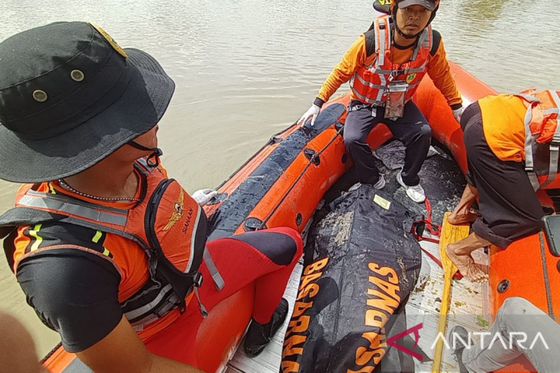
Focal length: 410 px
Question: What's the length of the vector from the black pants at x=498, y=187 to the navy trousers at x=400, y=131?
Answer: approx. 0.79 metres

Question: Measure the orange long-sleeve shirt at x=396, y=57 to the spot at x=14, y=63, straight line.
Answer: approx. 1.92 metres

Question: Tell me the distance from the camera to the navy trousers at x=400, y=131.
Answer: approx. 2.53 metres

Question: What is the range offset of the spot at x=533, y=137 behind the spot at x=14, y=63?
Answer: approx. 0.80 metres

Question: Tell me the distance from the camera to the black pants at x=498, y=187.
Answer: approx. 1.87 metres

